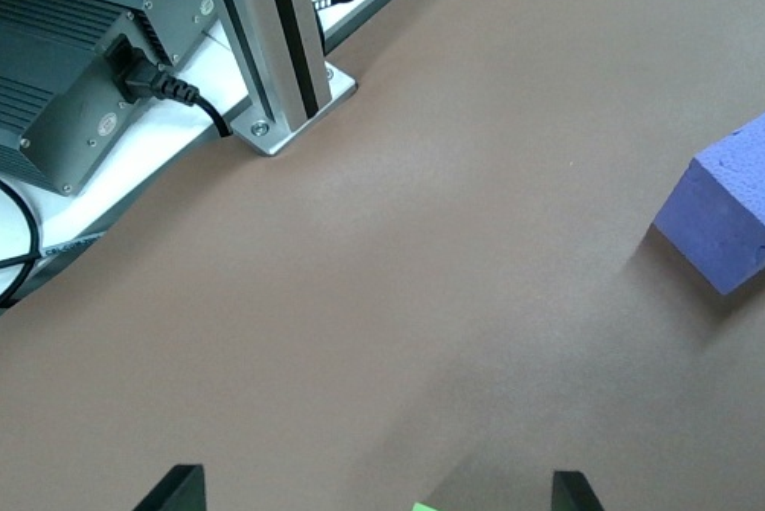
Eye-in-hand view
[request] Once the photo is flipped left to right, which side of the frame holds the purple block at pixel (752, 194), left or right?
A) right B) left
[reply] B
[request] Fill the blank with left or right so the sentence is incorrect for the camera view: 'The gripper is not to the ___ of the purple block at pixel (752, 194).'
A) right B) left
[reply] B
